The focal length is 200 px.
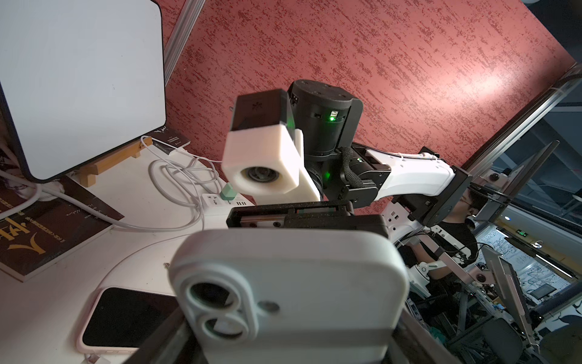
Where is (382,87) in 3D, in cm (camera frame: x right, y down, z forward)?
(30.3, -28.3, 66.0)

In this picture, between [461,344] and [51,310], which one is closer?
[51,310]

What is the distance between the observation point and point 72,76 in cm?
31.5

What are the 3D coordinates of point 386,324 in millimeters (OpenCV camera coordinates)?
(31, 43, 65)

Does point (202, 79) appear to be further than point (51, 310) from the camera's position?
Yes

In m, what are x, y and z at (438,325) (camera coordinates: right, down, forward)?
(2.095, 1.886, 2.843)

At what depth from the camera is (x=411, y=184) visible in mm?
310

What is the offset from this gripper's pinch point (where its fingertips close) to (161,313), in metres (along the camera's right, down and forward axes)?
(-0.194, 0.138, 0.215)

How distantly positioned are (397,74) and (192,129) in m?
0.729

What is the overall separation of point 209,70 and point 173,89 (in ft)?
0.501

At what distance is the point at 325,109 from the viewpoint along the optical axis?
6.94 inches

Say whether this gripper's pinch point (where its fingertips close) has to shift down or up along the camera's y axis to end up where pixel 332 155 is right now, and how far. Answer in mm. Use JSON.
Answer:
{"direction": "up", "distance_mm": 75}

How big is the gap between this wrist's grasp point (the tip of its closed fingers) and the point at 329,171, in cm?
15.6

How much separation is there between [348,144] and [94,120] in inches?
17.48

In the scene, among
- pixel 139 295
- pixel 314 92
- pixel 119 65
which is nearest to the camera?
pixel 314 92

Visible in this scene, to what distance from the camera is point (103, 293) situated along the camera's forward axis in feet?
0.920

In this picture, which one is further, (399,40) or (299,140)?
(399,40)

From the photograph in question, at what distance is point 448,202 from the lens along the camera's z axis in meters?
0.373

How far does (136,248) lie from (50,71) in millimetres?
275

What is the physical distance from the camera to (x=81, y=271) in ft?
0.963

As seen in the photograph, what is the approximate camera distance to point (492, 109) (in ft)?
2.106

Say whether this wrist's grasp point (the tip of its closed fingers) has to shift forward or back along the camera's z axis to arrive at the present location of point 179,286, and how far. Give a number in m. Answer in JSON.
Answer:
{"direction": "back", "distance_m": 0.035}

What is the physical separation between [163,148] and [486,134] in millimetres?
1030

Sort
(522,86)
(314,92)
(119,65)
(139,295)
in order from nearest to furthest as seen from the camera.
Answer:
(314,92), (139,295), (119,65), (522,86)

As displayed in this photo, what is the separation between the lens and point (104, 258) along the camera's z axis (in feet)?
1.058

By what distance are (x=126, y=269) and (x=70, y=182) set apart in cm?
18.4

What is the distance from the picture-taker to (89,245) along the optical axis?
0.323 meters
